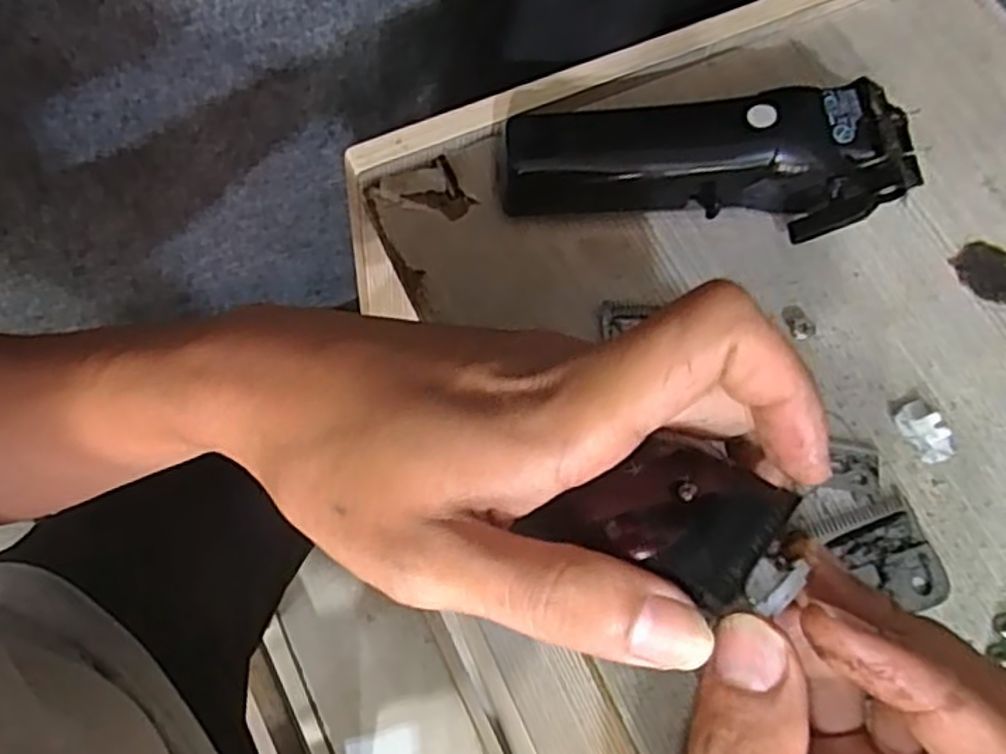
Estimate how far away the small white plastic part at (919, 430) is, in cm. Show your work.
Edge pixels: (903, 401), (947, 460)
Physical span ≈ 2.7 cm
Span in the image = √((947 − 903)² + (460 − 401)²) = 74 px
Focal length ≈ 780 px
Distance = focal length × physical span / span in the image = 780 × 2.7 / 74 = 28.5 cm
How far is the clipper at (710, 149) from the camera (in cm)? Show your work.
Edge pixels: (498, 197), (916, 152)
Physical span ≈ 16.2 cm
Span in the image = √((916 − 498)² + (197 − 152)²) = 420 px
Distance = focal length × physical span / span in the image = 780 × 16.2 / 420 = 30.1 cm
